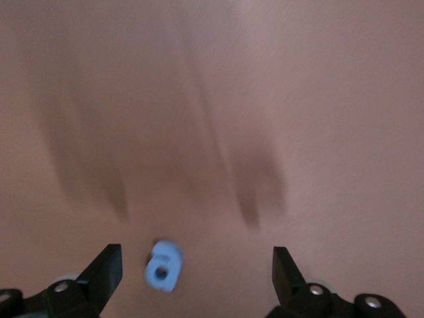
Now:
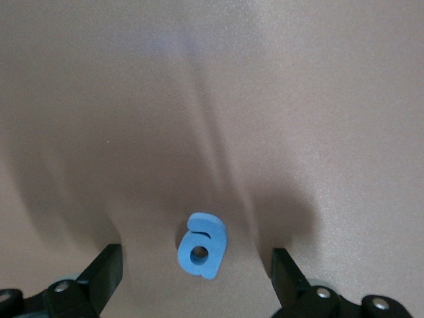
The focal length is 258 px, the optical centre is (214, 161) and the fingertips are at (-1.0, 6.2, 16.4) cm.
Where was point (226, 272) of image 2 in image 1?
[182, 286]
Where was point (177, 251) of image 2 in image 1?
[147, 269]
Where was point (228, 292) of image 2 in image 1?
[183, 301]
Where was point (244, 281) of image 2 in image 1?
[196, 293]
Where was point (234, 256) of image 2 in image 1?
[187, 273]
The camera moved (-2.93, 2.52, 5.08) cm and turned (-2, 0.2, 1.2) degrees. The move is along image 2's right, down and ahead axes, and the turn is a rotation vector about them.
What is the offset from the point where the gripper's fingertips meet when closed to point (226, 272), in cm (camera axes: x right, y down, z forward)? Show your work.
In image 1: (182, 286)
Lens distortion: small
With the camera's turn undone = (182, 286) rotated by (2, -0.2, -1.2) degrees = (184, 276)
Shift in x = 184 − 226 = -42 px
Pixels from centre = 184 − 214 = -30 px
Depth = (focal length × move right − pixels from centre × move ahead) / shift = (258 × (-2.93) − (-30) × 5.08) / (-42) = (-755.94 − (-152.4)) / (-42) = -603.54 / (-42) = 14.4 cm
Right of the camera = (x − centre x) × depth / focal length = (226 − 214) × 14.4 / 258 = 0.7 cm
Down from the camera = (y − centre y) × depth / focal length = (272 − 161) × 14.4 / 258 = 6.2 cm
Offset = (right, down, depth) − fingertips = (0.7, 6.2, 14.4) − (-1.0, 6.2, 16.4) = (1.7, 0.0, -2.0) cm
Between the fingers? yes
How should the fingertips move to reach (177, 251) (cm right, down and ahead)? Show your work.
In image 1: (147, 269)
Lens distortion: small
With the camera's turn undone = (147, 269) rotated by (2, -0.2, -1.2) degrees = (149, 260)
Shift in x = 149 − 177 = -28 px
Pixels from centre = 149 − 214 = -65 px
Depth = (focal length × move right − pixels from centre × move ahead) / shift = (258 × (-2.93) − (-65) × 5.08) / (-28) = (-755.94 − (-330.2)) / (-28) = -425.74 / (-28) = 15.2 cm
Right of the camera = (x − centre x) × depth / focal length = (177 − 214) × 15.2 / 258 = -2.2 cm
Down from the camera = (y − centre y) × depth / focal length = (251 − 161) × 15.2 / 258 = 5.3 cm
Offset = (right, down, depth) − fingertips = (-2.2, 5.3, 15.2) − (-1.0, 6.2, 16.4) = (-1.2, -0.9, -1.2) cm
Between the fingers? maybe
